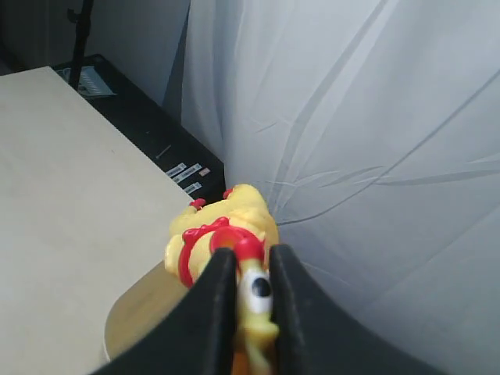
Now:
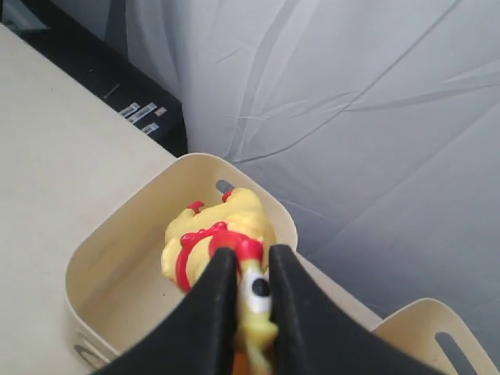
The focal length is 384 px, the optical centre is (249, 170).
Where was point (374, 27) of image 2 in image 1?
[401, 110]
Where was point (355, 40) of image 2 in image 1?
[384, 120]
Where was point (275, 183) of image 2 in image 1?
[306, 248]
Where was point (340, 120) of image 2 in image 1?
[370, 192]
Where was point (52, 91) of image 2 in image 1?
[112, 152]
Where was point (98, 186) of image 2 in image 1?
[140, 239]
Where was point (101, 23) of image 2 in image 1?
[161, 93]
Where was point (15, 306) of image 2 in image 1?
[54, 346]
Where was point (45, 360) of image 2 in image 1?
out of view
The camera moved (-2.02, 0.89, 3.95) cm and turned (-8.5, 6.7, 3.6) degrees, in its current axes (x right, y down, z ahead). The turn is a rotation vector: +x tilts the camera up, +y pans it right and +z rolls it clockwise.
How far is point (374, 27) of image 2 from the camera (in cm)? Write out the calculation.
Match in image 1: (401, 110)
Lens distortion: small
Corrected for the turn = (401, 110) rotated by (8.5, -6.7, -3.6) degrees = (350, 45)
Disparity in x = 350 - 374 = -24 px
Pixels from centre = 350 - 249 = 101 px
Depth = (focal length · move right - pixels from centre · move ahead) / disparity = (384 · (-2.02) - 101 · 3.95) / (-24) = (-775.68 - 398.95) / (-24) = -1174.63 / (-24) = 48.9 cm
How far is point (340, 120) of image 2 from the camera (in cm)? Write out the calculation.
Match in image 1: (370, 192)
Lens distortion: small
Corrected for the turn = (370, 192) rotated by (8.5, -6.7, -3.6) degrees = (322, 129)
Disparity in x = 322 - 340 = -18 px
Pixels from centre = 322 - 249 = 73 px
Depth = (focal length · move right - pixels from centre · move ahead) / disparity = (384 · (-2.02) - 73 · 3.95) / (-18) = (-775.68 - 288.35) / (-18) = -1064.03 / (-18) = 59.1 cm
